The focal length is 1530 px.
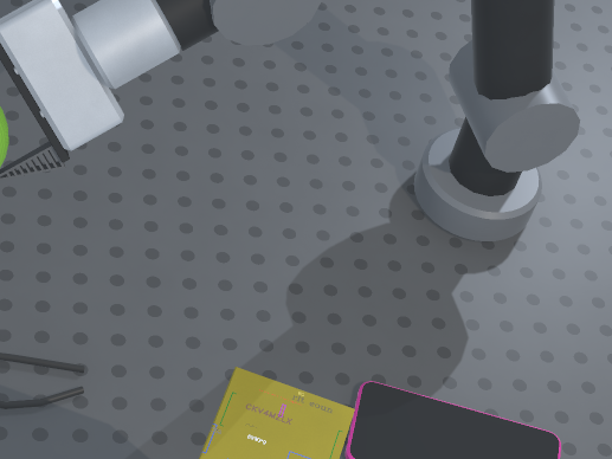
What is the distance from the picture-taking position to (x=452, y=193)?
120.6 centimetres

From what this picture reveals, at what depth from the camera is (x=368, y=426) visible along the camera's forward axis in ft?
3.542

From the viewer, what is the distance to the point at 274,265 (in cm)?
116.8

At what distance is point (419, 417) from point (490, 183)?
210mm

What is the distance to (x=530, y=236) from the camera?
1241mm

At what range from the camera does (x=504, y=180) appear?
1.201m

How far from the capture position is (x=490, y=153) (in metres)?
1.147

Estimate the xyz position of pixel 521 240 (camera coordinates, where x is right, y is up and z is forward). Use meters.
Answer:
(0.173, -0.009, 1.236)

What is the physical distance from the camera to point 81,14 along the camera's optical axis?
1016 millimetres

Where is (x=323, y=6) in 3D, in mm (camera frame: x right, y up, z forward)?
(16, 201, 1375)

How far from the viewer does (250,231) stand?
1186mm

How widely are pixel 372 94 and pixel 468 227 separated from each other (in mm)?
169

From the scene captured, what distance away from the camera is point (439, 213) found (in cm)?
121.5

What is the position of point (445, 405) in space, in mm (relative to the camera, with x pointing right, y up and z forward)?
(100, -126, 1105)
